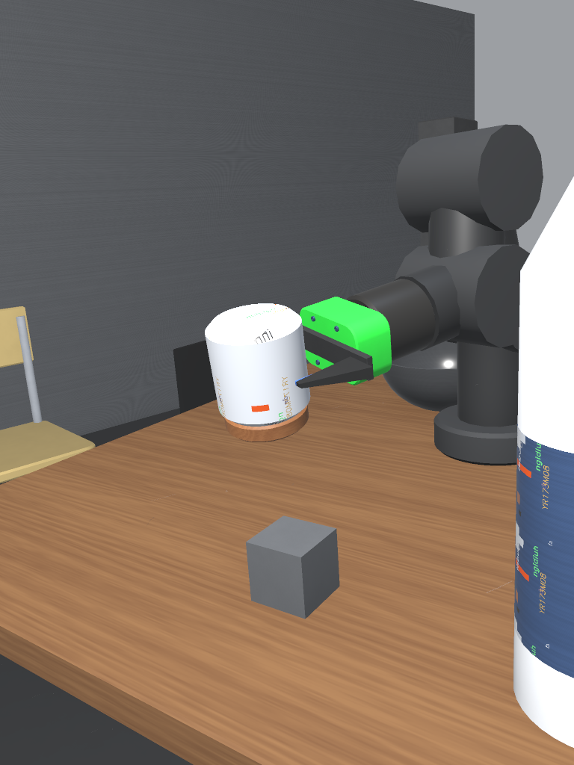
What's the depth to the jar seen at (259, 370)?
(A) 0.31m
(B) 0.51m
B
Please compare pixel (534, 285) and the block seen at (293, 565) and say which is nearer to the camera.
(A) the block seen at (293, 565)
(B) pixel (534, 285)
B
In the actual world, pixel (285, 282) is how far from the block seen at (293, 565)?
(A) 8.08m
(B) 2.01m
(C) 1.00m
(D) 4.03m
D
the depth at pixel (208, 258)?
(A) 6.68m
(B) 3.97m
B
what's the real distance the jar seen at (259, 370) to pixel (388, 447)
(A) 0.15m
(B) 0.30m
B
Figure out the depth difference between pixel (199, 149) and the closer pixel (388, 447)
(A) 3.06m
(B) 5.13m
A
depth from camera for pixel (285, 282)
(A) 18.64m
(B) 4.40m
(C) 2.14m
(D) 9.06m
B
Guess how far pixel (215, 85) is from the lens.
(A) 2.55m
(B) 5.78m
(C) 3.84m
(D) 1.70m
C
